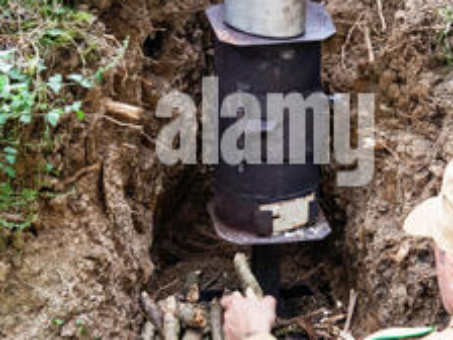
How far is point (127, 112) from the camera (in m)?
3.32
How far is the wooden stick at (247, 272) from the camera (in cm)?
377.5
